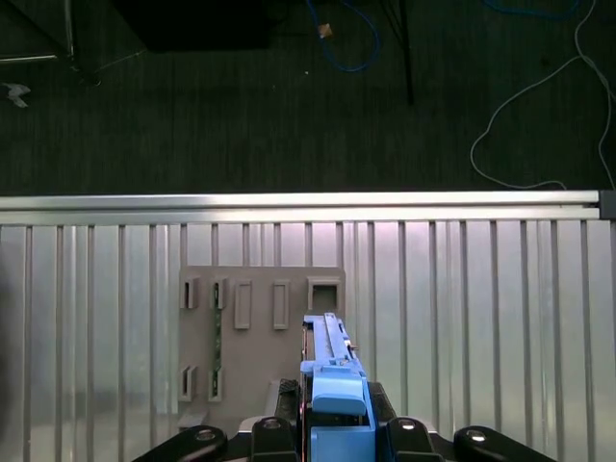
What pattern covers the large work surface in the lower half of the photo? It is covered with long parallel grooves that look like stripes.
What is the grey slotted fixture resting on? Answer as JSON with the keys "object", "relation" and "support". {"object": "grey slotted fixture", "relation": "on", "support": "silver metal work surface"}
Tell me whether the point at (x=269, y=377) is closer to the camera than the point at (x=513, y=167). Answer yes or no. yes
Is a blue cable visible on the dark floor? Yes, a blue cable is lying on the dark floor.
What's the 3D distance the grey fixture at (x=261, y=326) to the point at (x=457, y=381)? 0.26 m
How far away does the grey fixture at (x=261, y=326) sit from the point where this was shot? 0.47 m
